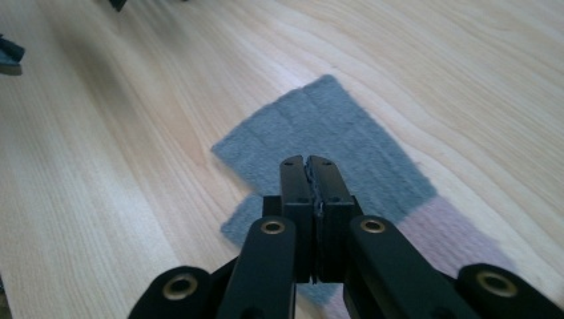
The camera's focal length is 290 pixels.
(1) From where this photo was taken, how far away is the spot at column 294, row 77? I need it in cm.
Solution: approx. 20.1 cm
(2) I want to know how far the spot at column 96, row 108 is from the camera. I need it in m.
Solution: approx. 0.199 m
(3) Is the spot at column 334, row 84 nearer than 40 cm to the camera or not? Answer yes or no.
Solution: yes
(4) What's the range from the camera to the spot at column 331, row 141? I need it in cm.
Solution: approx. 17.1 cm
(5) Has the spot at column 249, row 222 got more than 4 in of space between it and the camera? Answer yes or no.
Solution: yes
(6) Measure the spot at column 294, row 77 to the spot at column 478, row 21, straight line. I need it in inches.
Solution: approx. 5.8 in
